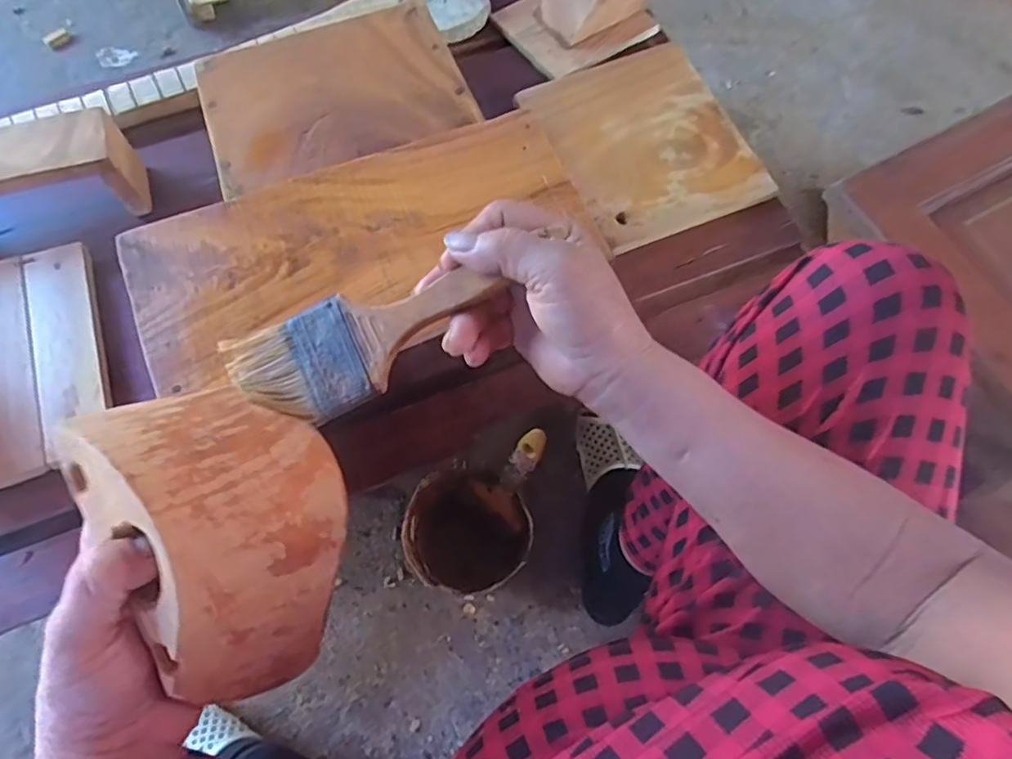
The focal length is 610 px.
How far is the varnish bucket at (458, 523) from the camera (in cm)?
61.1
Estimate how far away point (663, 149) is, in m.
0.60
